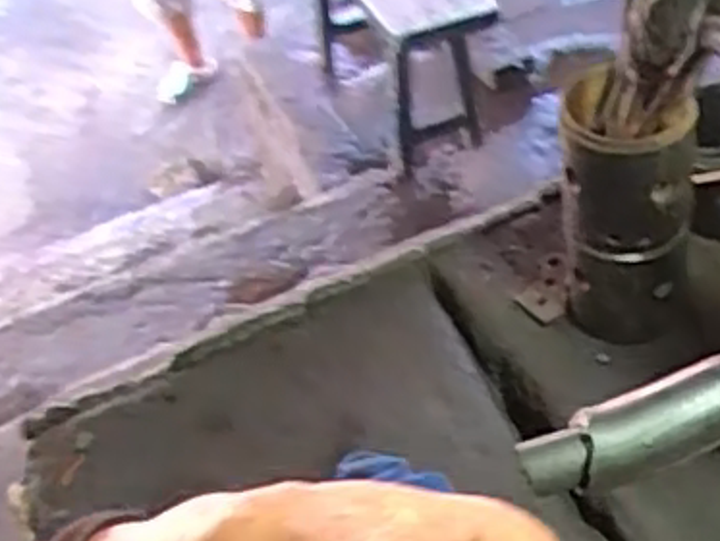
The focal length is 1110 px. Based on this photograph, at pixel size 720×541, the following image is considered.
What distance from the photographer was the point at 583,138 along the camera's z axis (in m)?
0.624

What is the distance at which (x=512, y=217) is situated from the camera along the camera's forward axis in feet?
2.772

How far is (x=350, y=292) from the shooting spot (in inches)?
32.11

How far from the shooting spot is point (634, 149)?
2.027ft

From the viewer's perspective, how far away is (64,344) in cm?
253.8

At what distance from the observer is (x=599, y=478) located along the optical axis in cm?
39.5

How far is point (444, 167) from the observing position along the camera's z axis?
282.6cm

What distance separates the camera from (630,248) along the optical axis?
0.668 m

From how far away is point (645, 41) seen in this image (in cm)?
54.3
